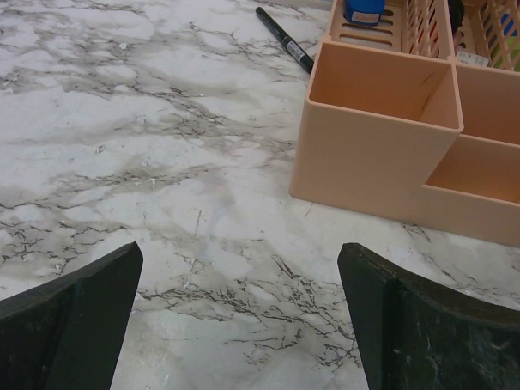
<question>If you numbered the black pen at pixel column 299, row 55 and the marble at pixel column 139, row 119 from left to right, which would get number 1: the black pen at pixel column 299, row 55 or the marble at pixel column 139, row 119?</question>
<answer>the marble</answer>
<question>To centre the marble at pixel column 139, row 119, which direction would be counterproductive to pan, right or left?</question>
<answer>right</answer>
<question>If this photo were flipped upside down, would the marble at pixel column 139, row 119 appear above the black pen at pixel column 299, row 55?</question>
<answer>yes</answer>
